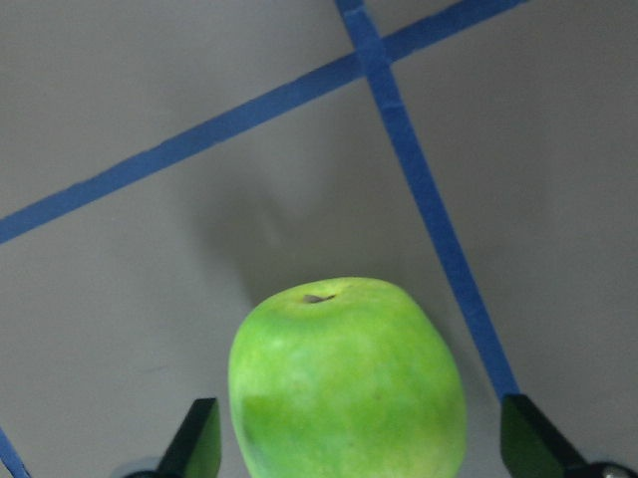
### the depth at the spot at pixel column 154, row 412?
The camera is 21.8 centimeters from the spot at pixel column 154, row 412.

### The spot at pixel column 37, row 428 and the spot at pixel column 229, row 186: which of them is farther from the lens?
That's the spot at pixel column 37, row 428.

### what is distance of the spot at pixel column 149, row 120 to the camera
Around 18.8 centimeters.

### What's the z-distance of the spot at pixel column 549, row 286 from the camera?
It's roughly 19.0 centimeters from the lens.

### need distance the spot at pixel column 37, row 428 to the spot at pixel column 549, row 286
About 24.7 centimeters, straight-line.

